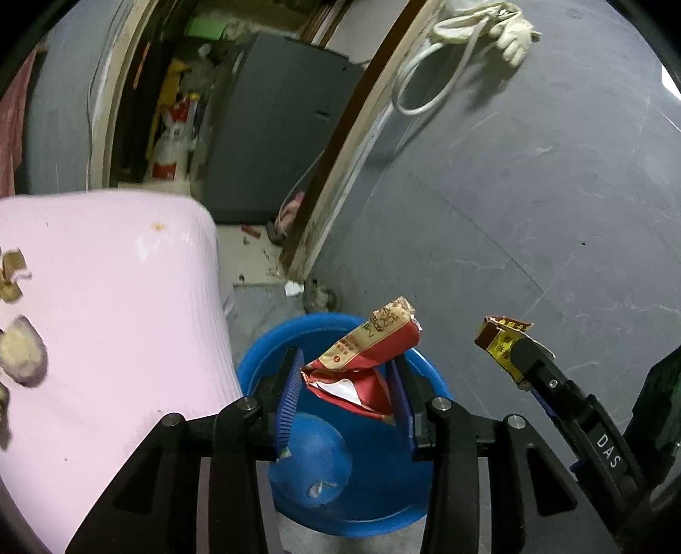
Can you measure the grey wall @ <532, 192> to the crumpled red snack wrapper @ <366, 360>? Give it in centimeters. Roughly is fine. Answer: 59
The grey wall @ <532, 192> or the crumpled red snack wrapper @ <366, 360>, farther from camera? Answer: grey wall
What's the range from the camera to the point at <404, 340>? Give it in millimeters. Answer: 102
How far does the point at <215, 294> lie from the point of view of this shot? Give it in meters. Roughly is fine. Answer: 0.19
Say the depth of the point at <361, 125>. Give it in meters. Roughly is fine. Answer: 0.67
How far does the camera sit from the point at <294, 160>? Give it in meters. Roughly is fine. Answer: 1.02
